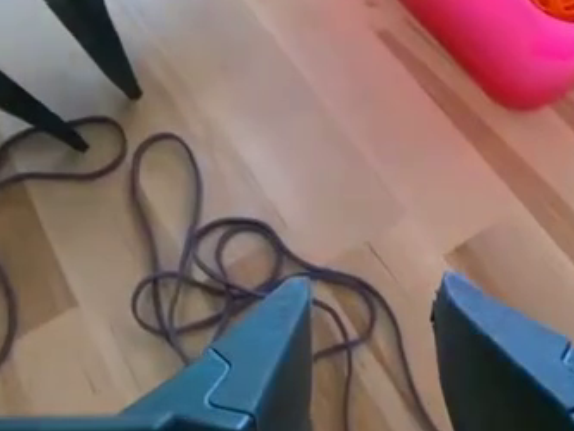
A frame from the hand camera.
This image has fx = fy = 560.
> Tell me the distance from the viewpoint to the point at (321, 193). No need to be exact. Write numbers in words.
two hundred forty-three millimetres
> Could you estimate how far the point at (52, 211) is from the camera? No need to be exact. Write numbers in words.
two hundred forty-nine millimetres
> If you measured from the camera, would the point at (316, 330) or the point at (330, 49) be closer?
the point at (316, 330)
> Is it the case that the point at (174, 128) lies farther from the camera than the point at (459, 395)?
yes
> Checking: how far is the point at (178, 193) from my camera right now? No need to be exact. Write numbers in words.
two hundred forty-eight millimetres
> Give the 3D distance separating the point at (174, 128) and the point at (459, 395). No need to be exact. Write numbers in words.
two hundred three millimetres
